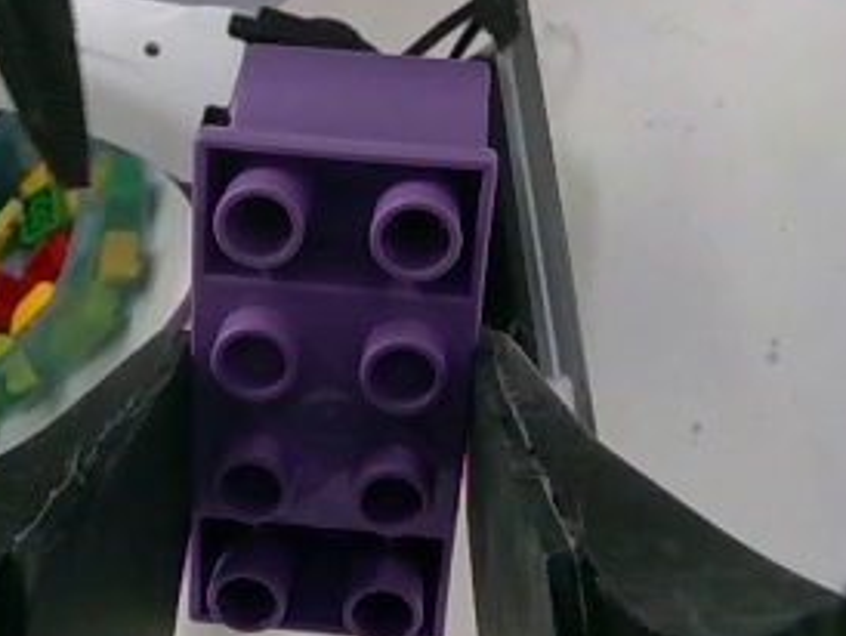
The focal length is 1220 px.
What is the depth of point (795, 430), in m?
0.41
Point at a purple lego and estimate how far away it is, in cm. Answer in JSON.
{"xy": [347, 174], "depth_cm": 13.2}
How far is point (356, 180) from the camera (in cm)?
13.2
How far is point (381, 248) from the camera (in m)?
0.13
